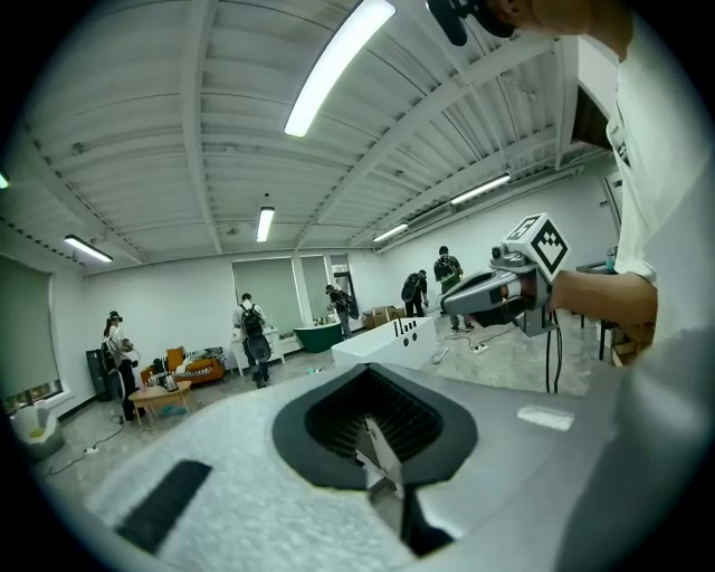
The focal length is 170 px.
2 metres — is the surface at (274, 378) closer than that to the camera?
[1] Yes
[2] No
2
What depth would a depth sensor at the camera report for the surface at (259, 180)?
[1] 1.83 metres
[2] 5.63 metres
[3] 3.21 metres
1
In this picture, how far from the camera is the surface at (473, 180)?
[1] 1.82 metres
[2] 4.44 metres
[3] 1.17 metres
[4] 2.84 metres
4
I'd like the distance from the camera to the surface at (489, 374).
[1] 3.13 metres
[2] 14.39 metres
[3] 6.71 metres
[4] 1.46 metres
4
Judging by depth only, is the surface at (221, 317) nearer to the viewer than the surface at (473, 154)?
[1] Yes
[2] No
2
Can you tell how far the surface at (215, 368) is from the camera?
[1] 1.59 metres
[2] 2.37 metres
2
